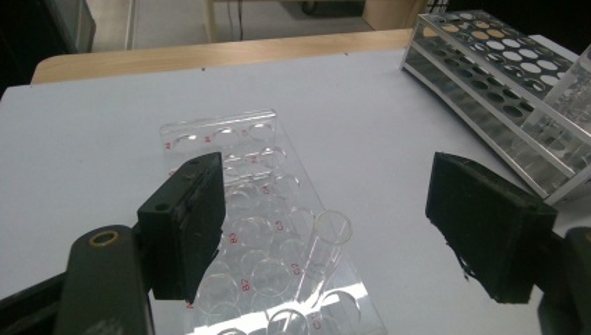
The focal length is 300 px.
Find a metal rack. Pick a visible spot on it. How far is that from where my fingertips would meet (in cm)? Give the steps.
Where the fingertips would meet: pixel (322, 184), depth ≈ 11.2 cm
Metal rack: pixel (491, 71), depth ≈ 29.3 cm
Ahead = object depth - fingertip depth = 29.3 - 11.2 = 18.1 cm
Right of the fingertips ≈ 18.2 cm
Down from the fingertips ≈ -10.0 cm
Distance = √(ahead² + right² + down²) = √(18.1² + 18.2² + (-10.0)²) = 27.5 cm
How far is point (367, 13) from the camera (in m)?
2.114
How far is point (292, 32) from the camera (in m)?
1.952
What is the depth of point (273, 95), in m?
0.348
